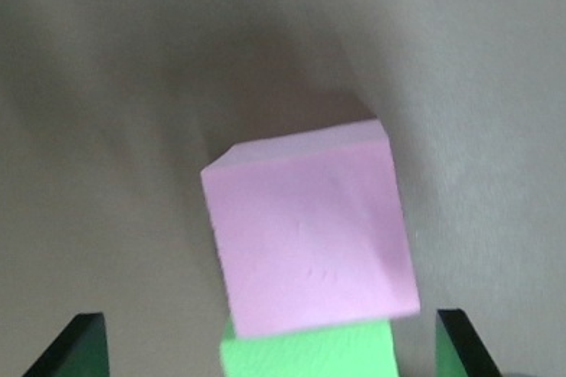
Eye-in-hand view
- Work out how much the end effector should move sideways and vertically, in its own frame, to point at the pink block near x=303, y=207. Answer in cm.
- 0.9 cm right, 2.9 cm up
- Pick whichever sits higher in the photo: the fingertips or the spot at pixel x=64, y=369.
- the fingertips
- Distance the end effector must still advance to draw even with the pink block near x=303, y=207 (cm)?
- 1.6 cm
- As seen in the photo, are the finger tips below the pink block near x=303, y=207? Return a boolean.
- true
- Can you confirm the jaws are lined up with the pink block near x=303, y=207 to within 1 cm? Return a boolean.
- false
